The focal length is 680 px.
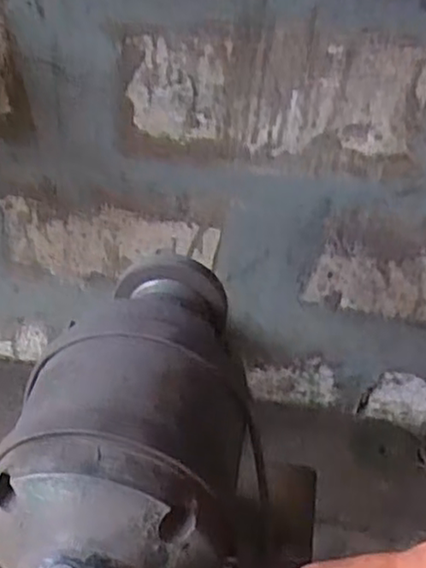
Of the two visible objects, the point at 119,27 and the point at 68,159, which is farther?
the point at 68,159

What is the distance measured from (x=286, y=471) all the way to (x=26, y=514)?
13.70 inches

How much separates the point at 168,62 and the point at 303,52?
0.15 meters

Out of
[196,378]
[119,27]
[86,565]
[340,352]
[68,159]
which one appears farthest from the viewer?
[340,352]

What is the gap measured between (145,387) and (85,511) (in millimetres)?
90

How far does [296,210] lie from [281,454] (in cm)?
35.5

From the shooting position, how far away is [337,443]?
103.5cm

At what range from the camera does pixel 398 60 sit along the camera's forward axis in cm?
79.8

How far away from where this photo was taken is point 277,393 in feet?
3.60

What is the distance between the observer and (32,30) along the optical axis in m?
0.80

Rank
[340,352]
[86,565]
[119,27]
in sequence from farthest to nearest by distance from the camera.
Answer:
[340,352]
[119,27]
[86,565]

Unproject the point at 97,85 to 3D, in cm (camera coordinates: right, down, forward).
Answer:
(-14.2, -23.3, 84.0)

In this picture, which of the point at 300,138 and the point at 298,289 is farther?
the point at 298,289

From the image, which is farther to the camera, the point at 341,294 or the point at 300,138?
the point at 341,294

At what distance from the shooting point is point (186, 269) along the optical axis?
606mm

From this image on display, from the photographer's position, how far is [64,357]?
0.47 m

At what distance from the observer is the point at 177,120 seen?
857 mm

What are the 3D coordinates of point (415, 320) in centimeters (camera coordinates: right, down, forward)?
(27.2, 5.5, 98.4)

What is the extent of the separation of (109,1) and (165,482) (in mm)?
568

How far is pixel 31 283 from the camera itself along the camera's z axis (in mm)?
1019

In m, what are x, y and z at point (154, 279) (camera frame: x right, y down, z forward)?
(-0.053, -0.002, 0.599)

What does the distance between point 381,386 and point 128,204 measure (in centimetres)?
46.8

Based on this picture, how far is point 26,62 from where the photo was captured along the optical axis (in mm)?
825
